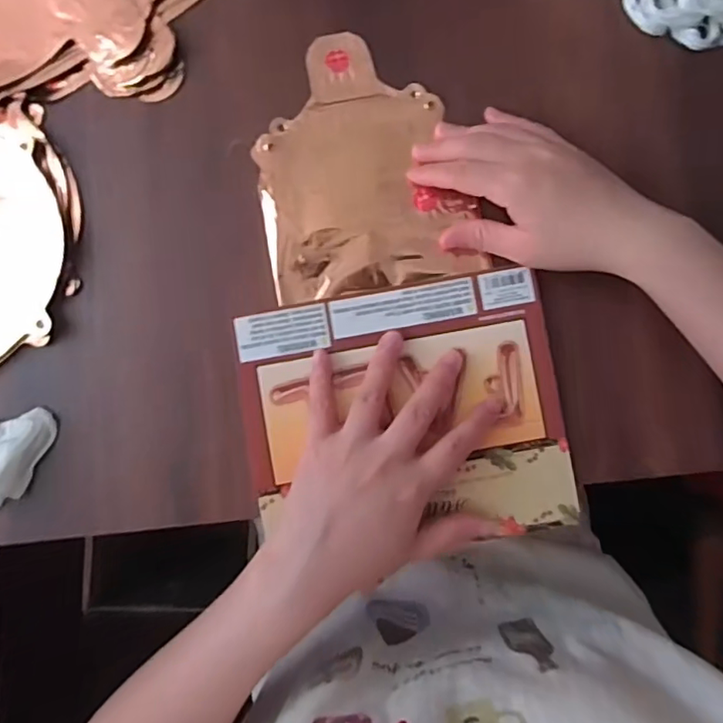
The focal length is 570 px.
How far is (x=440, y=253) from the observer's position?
1.151 ft

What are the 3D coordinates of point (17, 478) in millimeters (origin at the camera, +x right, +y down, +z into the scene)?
(-208, 68, 355)

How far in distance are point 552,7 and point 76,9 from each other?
1.007ft

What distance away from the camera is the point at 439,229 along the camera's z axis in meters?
0.35

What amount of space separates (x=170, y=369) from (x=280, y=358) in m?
0.07

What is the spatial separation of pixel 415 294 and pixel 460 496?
12.8cm

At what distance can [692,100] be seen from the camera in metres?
0.34

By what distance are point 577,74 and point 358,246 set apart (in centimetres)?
17.9

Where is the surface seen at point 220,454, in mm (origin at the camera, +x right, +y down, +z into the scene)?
(-87, 56, 359)

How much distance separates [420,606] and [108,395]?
0.828 ft

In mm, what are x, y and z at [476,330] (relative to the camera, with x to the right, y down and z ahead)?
(72, -21, 349)

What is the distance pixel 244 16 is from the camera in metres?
0.35

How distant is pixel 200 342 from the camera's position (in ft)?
1.18

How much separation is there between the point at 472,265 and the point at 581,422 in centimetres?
11.9

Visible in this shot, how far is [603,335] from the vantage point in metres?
0.35

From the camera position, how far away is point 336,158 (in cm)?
35.2

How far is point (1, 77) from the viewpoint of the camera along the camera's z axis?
1.183 ft

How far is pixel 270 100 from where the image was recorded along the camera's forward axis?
354 millimetres
